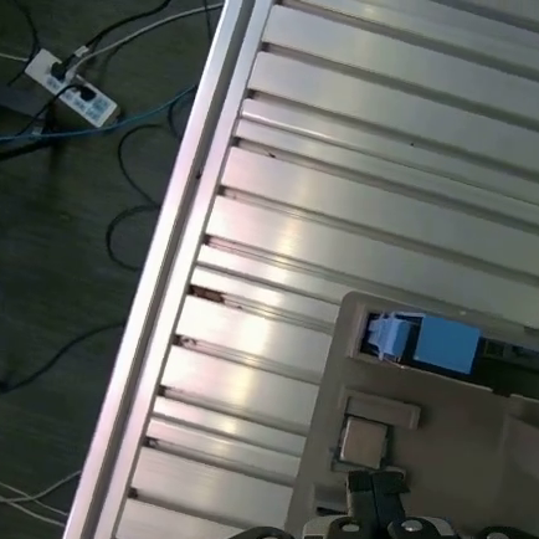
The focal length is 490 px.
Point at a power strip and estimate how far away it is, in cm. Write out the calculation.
Position in the image: (99, 111)
Edge pixels: (33, 59), (114, 121)
Apparent size = sqrt((114 - 33)**2 + (121 - 59)**2) = 102 px
True size ~ 25.0 cm
Depth = focal length * true size / apparent size = 490 * 25.0 / 102 = 120.1 cm
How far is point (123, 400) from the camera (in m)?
0.372
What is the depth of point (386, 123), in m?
0.388
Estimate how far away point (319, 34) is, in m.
0.390
